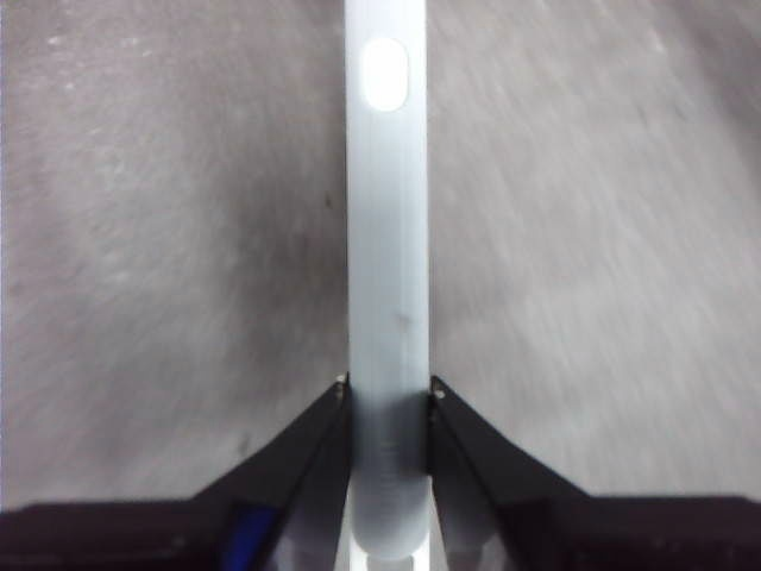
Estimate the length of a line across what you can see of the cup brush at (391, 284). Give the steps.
Actual size ≈ 1.7 cm
Edge pixels: (348, 285), (428, 284)
Size in pixels = √((428 - 348)² + (285 - 284)²) = 80 px
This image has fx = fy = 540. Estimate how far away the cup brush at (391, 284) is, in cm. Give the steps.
Distance = focal length × actual size / size in pixels = 540 × 1.7 / 80 = 11.5 cm
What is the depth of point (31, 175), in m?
0.26
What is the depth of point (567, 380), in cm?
26.4
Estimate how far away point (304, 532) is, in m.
0.09
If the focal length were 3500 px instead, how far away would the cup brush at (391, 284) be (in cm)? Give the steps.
Distance = focal length × actual size / size in pixels = 3500 × 1.7 / 80 = 74.4 cm
